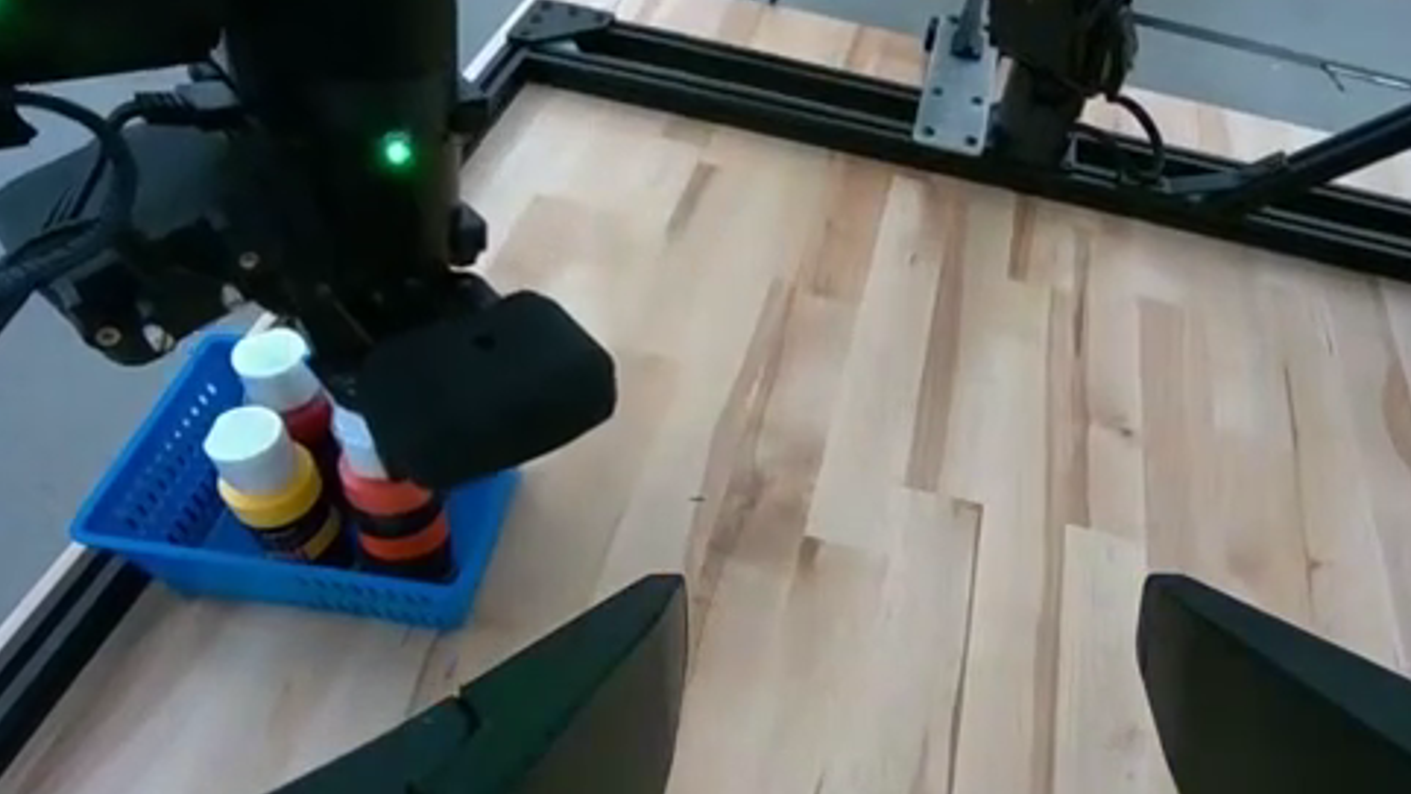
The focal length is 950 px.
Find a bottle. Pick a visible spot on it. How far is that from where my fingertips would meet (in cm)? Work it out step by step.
Where the fingertips would meet: at (921, 611), depth ~ 11.0 cm
Bottle: at (276, 496), depth ~ 35.8 cm
Forward = object depth - fingertip depth = 35.8 - 11.0 = 24.8 cm
Right of the fingertips ~ -22.2 cm
Down from the fingertips ~ 0.0 cm
Straight-line distance = sqrt(forward**2 + right**2 + down**2) = sqrt(24.8**2 + (-22.2)**2 + 0.0**2) = 33.3 cm
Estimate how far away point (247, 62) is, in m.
0.23
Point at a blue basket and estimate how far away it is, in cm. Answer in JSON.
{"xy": [153, 514], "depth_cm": 39.7}
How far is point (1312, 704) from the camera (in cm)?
7.4
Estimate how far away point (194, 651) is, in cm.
39.5
